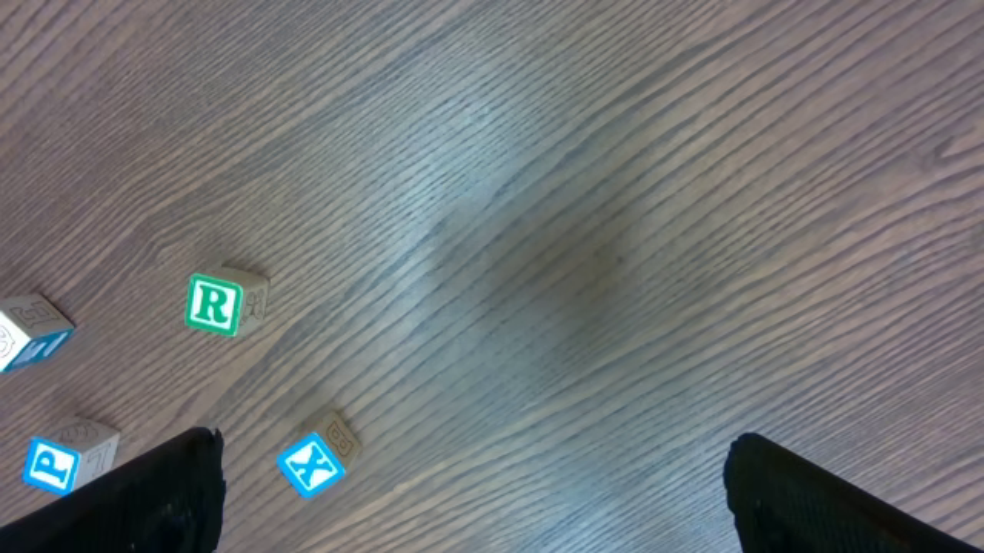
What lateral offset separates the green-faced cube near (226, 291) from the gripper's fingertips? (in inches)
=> left: 5.6
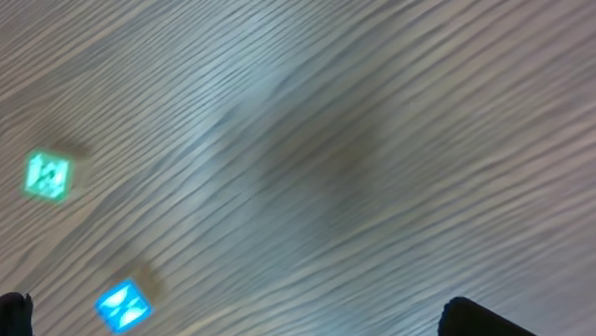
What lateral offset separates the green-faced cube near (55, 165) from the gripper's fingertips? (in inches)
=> left: 5.1
